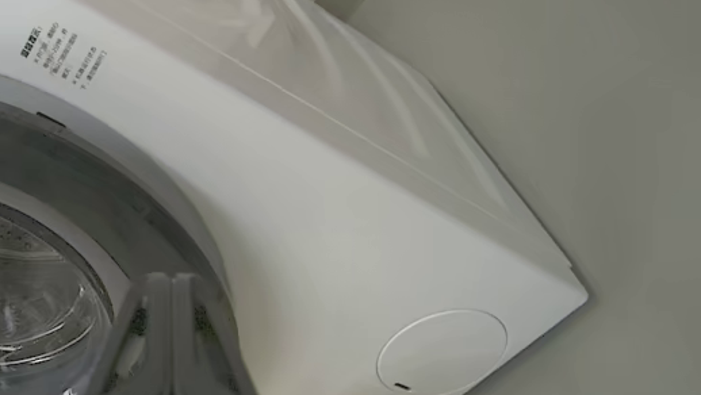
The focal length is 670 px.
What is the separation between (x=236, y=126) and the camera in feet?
1.381

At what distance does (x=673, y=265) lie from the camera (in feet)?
1.862

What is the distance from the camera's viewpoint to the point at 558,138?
27.78 inches

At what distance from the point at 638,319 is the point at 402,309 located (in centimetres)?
17.1

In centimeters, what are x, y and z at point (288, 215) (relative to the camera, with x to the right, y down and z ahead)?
(-4.2, 1.3, 46.7)

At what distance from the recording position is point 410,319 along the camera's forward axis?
1.800ft

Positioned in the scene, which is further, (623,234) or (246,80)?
(623,234)

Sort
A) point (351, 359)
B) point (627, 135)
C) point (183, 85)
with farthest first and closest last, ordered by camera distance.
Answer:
point (627, 135)
point (351, 359)
point (183, 85)

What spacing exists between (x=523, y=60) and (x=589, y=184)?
19.5cm

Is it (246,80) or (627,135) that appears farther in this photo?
(627,135)

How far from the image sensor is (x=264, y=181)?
1.468 feet

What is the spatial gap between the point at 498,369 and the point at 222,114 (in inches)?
14.36

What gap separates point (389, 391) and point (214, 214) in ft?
0.763

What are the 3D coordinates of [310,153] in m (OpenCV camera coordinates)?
(-0.026, -0.028, 0.443)

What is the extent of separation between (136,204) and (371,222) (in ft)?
0.578

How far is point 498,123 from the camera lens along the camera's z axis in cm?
77.5

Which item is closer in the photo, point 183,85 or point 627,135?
point 183,85

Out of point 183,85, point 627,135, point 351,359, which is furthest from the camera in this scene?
point 627,135

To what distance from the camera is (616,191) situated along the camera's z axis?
63.3 cm

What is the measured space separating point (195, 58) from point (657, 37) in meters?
0.446

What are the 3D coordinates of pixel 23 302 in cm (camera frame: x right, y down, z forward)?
(-25.7, 8.7, 49.1)

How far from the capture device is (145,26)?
15.16 inches

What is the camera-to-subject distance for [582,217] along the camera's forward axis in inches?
25.38
